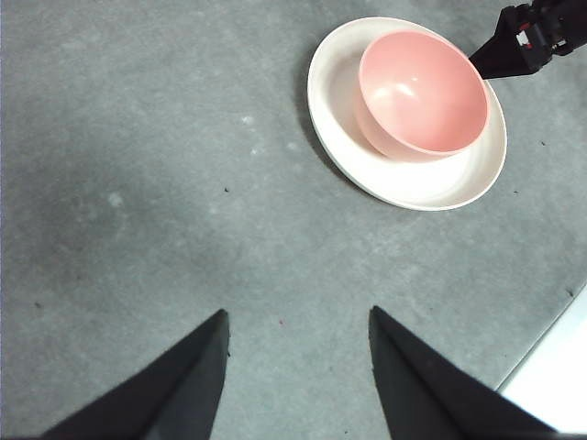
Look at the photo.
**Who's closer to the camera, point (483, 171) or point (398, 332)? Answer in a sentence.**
In the comparison between point (483, 171) and point (398, 332), the closer to the camera is point (398, 332).

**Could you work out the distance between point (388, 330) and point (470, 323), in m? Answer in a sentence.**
A string stretched from point (388, 330) to point (470, 323) would measure 0.283 m.

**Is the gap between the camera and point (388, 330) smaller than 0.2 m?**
Yes

